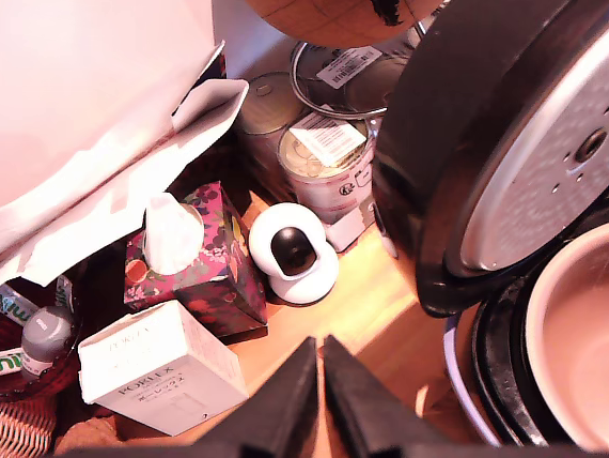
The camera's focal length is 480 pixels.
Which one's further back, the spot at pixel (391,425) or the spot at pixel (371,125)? the spot at pixel (371,125)
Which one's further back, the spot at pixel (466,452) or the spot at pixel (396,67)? the spot at pixel (396,67)
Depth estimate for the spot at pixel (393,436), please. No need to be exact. 80 mm
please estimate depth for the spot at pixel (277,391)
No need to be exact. 98 mm
